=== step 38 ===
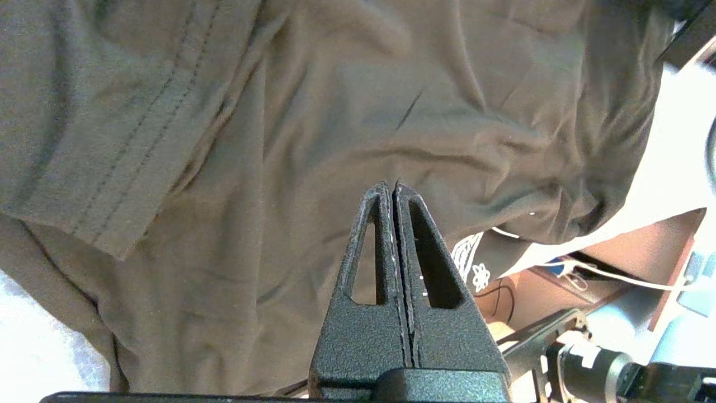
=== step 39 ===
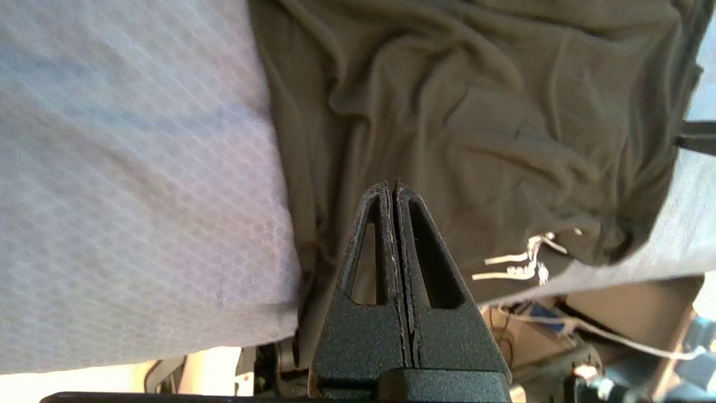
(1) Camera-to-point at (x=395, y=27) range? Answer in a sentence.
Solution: By my estimate, the point at (x=395, y=27) is 20.8 cm from the camera.
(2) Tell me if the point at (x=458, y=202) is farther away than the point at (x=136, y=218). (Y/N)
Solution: Y.
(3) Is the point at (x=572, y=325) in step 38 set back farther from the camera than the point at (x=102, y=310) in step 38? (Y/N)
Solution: Y.
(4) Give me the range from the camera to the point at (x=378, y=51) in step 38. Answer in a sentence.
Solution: The estimated depth of the point at (x=378, y=51) in step 38 from the camera is 18.2 cm.
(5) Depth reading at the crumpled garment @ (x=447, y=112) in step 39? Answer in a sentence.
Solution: From where the picture was taken, the crumpled garment @ (x=447, y=112) in step 39 is about 24.2 cm away.
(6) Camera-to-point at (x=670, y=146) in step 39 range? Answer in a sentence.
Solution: The range from the camera to the point at (x=670, y=146) in step 39 is 39.0 cm.
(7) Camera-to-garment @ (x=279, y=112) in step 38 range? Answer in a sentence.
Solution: Looking through the camera, the garment @ (x=279, y=112) in step 38 is about 16.5 cm away.
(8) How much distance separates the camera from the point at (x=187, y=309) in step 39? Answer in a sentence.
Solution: The range from the camera to the point at (x=187, y=309) in step 39 is 21.0 cm.
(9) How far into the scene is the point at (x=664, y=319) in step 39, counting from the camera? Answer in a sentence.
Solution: The distance from the camera to the point at (x=664, y=319) in step 39 is 108.9 cm.
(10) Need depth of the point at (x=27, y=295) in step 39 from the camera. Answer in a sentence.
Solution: From where the picture was taken, the point at (x=27, y=295) in step 39 is about 17.2 cm away.
